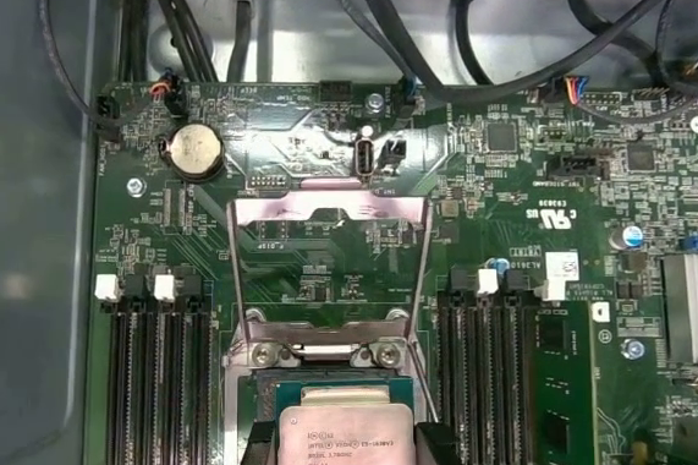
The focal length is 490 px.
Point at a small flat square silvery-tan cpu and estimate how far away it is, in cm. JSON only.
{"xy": [345, 464], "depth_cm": 15.2}
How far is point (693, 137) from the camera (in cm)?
19.9
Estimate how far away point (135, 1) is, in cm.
21.4
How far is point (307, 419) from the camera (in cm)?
15.4
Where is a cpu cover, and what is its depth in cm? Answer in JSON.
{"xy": [329, 206], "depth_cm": 14.1}
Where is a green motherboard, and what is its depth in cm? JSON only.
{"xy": [504, 201], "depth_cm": 19.4}
